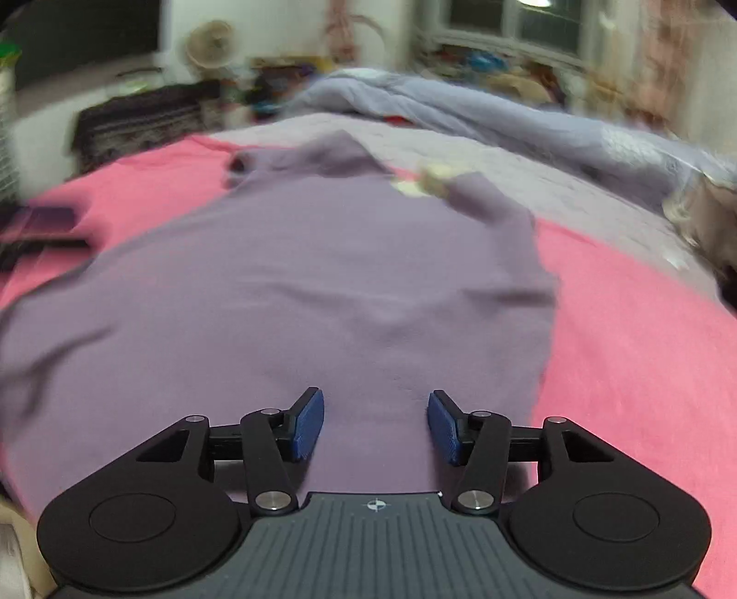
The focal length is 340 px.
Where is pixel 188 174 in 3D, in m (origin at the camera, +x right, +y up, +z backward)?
(-0.239, 0.184, -0.365)

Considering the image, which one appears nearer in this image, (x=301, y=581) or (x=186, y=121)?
(x=301, y=581)

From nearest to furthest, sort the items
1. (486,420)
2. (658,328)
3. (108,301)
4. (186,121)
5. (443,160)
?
(486,420) → (108,301) → (658,328) → (443,160) → (186,121)

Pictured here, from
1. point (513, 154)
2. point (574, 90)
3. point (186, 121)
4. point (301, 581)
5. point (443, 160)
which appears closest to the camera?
point (301, 581)

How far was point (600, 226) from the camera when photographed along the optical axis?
0.417 m

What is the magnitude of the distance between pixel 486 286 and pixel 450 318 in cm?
4.1

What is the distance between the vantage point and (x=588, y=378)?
18.4cm

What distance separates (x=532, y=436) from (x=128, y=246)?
30.4 cm

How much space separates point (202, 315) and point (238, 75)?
185.7 centimetres

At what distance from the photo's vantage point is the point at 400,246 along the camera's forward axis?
255 millimetres

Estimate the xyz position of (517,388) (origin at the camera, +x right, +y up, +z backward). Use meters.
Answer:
(0.072, -0.035, -0.163)

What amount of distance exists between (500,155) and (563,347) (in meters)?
0.531

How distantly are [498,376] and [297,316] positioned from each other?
112 mm

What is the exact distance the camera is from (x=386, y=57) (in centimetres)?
192.1

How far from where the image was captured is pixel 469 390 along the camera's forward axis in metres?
0.161

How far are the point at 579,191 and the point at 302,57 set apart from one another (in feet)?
6.372

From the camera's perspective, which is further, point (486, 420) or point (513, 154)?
point (513, 154)

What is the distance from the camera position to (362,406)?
15.0cm

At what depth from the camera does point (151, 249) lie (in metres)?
0.228

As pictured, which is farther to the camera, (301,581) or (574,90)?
(574,90)

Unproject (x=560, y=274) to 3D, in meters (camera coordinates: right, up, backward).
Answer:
(0.165, 0.040, -0.274)

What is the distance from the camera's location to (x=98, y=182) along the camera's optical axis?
0.344m

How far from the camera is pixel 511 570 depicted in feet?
0.126
